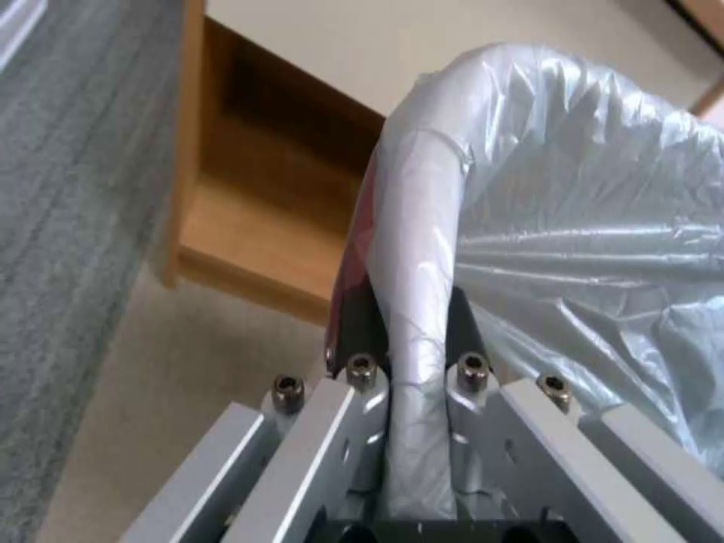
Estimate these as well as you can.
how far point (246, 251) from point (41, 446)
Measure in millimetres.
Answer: Close to 236 mm.
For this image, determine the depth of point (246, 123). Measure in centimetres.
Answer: That's 53.3 cm.
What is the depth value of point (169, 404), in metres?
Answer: 0.399 m.
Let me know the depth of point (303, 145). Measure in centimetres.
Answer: Approximately 57.0 cm.
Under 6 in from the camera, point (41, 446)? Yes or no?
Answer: no
